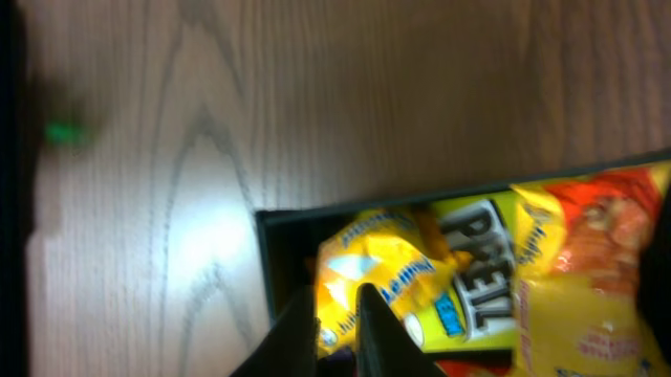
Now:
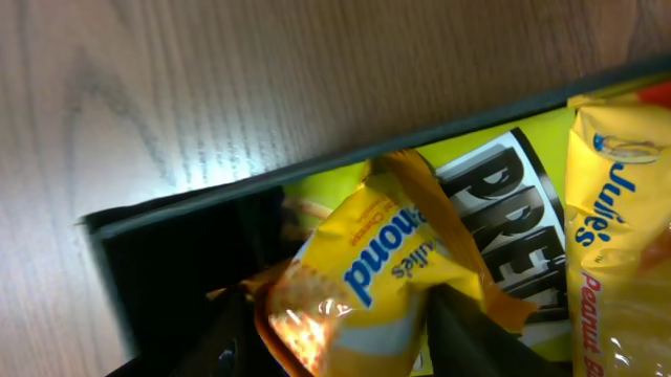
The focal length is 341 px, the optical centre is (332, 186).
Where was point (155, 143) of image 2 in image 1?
[244, 176]
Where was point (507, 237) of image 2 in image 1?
[481, 261]
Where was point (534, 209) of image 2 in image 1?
[498, 247]
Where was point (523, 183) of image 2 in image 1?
[493, 231]
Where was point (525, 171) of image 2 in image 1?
[495, 223]
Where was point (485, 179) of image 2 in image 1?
[470, 225]
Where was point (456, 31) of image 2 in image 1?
[460, 135]
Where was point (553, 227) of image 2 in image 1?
[510, 260]
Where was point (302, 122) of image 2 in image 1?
[353, 176]
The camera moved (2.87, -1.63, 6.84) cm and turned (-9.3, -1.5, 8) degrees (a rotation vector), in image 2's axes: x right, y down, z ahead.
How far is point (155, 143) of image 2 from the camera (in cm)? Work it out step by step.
Same point in image 1: (244, 176)
Lens distortion: small
Corrected for the turn = (244, 176) rotated by (9.3, 1.5, -8) degrees = (248, 132)
Disparity in x = 248 - 155 = 93 px
Pixels from centre = 248 - 332 = -84 px
Depth = (focal length · move right - pixels from centre · move ahead) / disparity = (341 · 2.87 - (-84) · 6.84) / 93 = (978.67 - (-574.56)) / 93 = 1553.23 / 93 = 16.7 cm
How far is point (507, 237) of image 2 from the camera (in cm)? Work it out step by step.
Same point in image 1: (481, 261)
Lens distortion: small
Corrected for the turn = (481, 261) rotated by (9.3, 1.5, -8) degrees = (494, 183)
Disparity in y = 183 - 237 = -54 px
Pixels from centre = 183 - 186 = -3 px
Depth = (focal length · move down - pixels from centre · move ahead) / disparity = (341 · (-1.63) - (-3) · 6.84) / (-54) = (-555.83 - (-20.52)) / (-54) = -535.31 / (-54) = 9.9 cm
